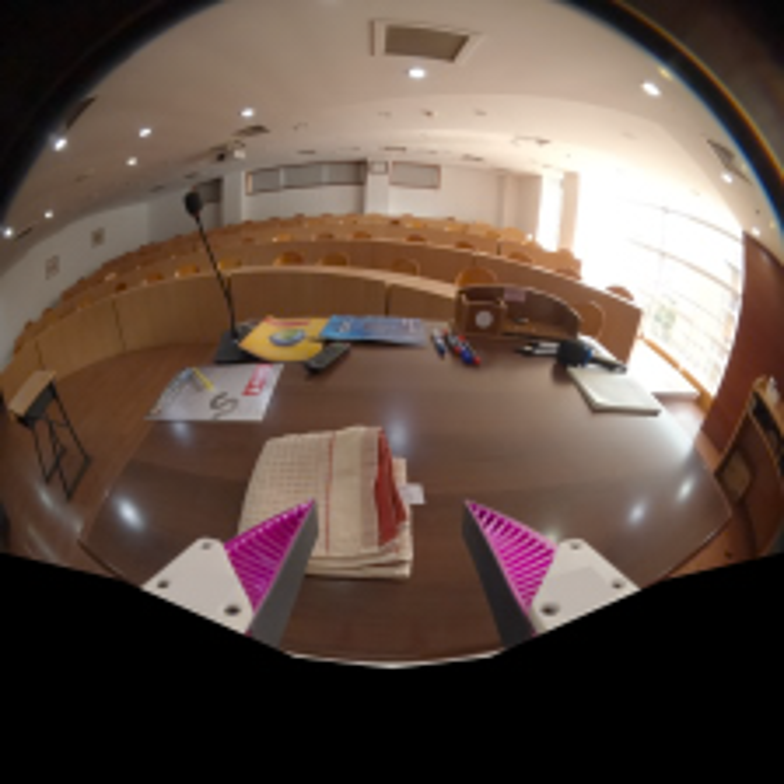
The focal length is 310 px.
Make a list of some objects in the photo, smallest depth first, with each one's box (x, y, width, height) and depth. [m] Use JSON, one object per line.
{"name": "white notebook", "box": [567, 364, 95, 52], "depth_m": 0.624}
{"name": "black microphone", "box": [186, 192, 70, 172], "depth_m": 0.671}
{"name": "black microphone", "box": [556, 340, 70, 31], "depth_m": 0.728}
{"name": "yellow magazine", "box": [238, 318, 91, 42], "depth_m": 0.772}
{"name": "blue magazine", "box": [322, 315, 105, 28], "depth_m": 0.835}
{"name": "wooden desk organizer", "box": [455, 284, 126, 56], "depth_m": 0.900}
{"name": "wooden chair", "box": [570, 301, 36, 39], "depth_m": 1.968}
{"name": "wooden chair", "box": [455, 266, 42, 21], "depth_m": 2.695}
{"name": "wooden chair", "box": [392, 259, 28, 17], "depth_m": 2.724}

